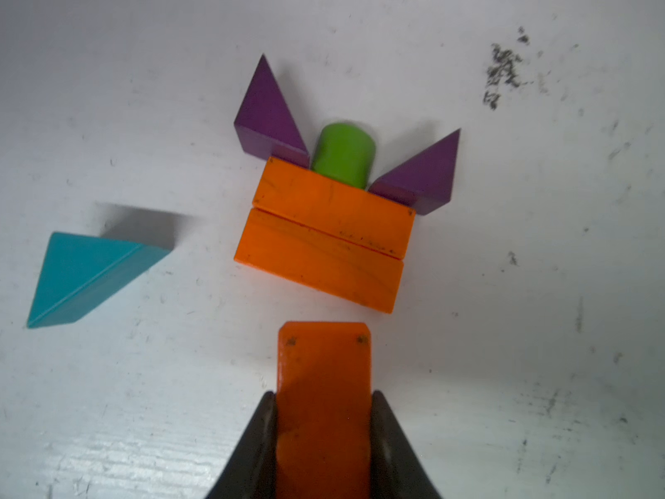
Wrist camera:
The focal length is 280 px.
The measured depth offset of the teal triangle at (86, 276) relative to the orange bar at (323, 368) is thirty-six millimetres.
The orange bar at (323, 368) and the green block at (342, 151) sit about one hundred fourteen millimetres from each other.
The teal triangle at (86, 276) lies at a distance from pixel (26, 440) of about eighty-nine millimetres.
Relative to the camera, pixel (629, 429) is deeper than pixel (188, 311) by twenty-eight millimetres.
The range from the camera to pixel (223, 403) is one hundred forty-nine millimetres.
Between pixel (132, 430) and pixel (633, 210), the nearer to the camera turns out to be pixel (132, 430).
